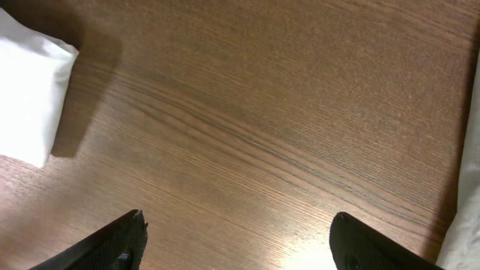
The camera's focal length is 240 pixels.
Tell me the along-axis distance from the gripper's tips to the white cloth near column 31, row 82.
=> ~6.5 in
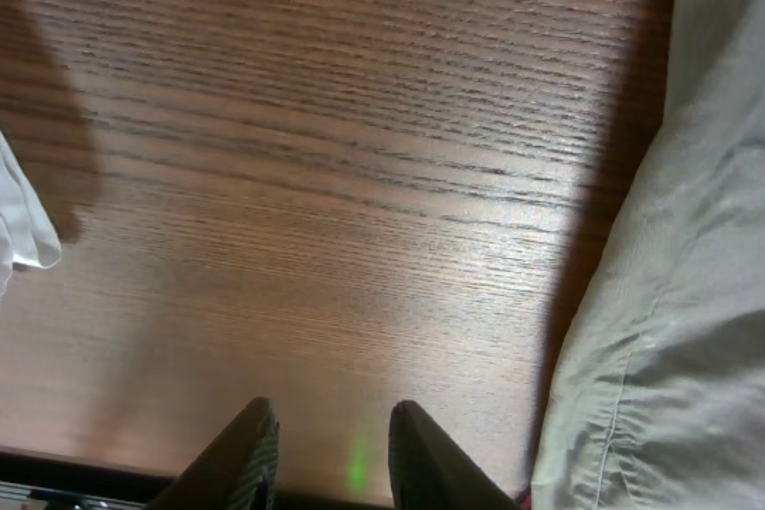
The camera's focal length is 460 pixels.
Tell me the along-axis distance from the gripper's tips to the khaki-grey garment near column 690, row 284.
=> ~2.5 in
